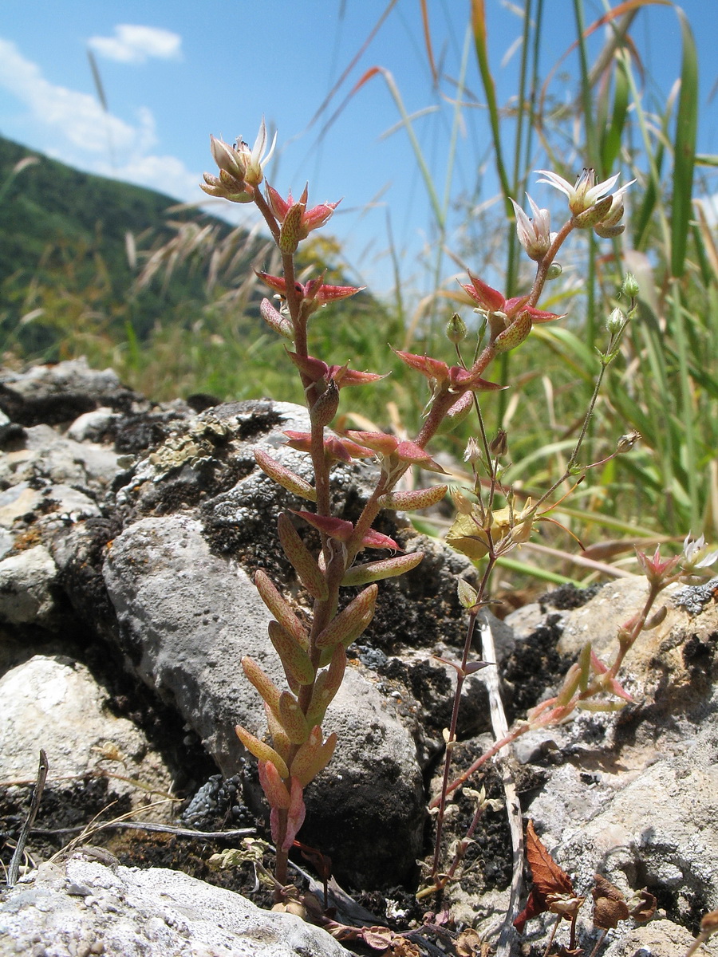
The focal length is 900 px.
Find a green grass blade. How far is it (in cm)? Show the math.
Location: (684, 150)
Edge pixels: (679, 274), (684, 14)
Size in the image = sqrt((684 - 679)^2 + (274 - 14)^2) = 260 px
Actual size ≈ 8.6 cm
Distance from the camera = focal length * actual size / size in the image = 900 * 8.6 / 260 = 29.8 cm
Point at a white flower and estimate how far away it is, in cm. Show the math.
Location: (582, 188)
Edge pixels: (538, 181), (626, 188)
Size in the image = sqrt((626 - 538)^2 + (188 - 181)^2) = 88 px
Actual size ≈ 1.3 cm
Distance from the camera = focal length * actual size / size in the image = 900 * 1.3 / 88 = 13.3 cm
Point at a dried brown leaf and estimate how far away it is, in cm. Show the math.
Location: (545, 867)
Edge pixels: (526, 825), (562, 895)
Size in the image = sqrt((562 - 526)^2 + (895 - 825)^2) = 79 px
Actual size ≈ 1.3 cm
Distance from the camera = focal length * actual size / size in the image = 900 * 1.3 / 79 = 14.8 cm
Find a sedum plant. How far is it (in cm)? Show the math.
Location: (392, 454)
Edge pixels: (277, 879), (546, 172)
Size in the image = sqrt((546 - 277)^2 + (879 - 172)^2) = 756 px
Actual size ≈ 11.6 cm
Distance from the camera = focal length * actual size / size in the image = 900 * 11.6 / 756 = 13.8 cm
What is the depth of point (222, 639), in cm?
17.8
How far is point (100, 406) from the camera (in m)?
0.297
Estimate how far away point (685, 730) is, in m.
0.173
